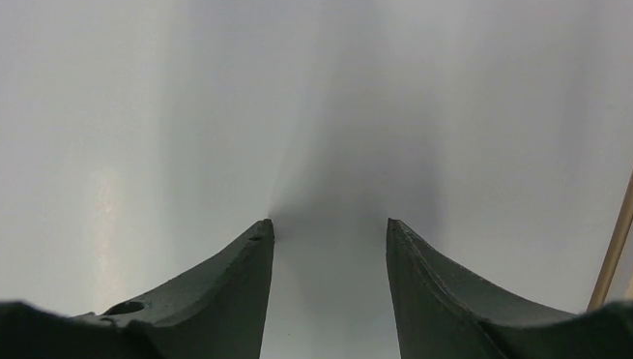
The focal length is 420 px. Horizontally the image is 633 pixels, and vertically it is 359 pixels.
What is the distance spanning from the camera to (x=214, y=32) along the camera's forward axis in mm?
152

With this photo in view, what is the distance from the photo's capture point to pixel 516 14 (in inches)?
5.91

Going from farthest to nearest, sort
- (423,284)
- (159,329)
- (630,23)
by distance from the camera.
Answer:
(630,23)
(423,284)
(159,329)

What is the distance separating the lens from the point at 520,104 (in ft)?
0.50

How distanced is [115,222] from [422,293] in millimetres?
121

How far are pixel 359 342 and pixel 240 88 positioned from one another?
0.11m

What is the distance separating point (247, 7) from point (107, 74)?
5.6cm

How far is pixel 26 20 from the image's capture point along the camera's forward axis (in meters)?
0.15

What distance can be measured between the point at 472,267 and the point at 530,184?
39mm

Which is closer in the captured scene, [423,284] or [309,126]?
[423,284]

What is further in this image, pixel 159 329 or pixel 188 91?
pixel 188 91

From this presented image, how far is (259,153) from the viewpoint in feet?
0.51

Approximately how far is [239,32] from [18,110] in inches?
3.36

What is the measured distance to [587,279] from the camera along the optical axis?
159 millimetres

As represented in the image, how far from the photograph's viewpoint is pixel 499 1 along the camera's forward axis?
0.492 ft

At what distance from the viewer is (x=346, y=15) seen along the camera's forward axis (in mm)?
151

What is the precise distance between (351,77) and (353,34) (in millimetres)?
16

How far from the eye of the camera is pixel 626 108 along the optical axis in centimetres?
15.3

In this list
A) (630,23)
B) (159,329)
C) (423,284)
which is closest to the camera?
(159,329)

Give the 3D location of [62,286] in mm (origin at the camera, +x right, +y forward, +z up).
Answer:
(-96, 161, -41)

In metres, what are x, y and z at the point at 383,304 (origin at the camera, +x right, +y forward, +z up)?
(0.026, 0.160, -0.048)

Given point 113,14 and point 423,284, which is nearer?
point 423,284

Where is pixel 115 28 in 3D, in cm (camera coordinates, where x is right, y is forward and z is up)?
(-7.2, 15.2, 5.4)
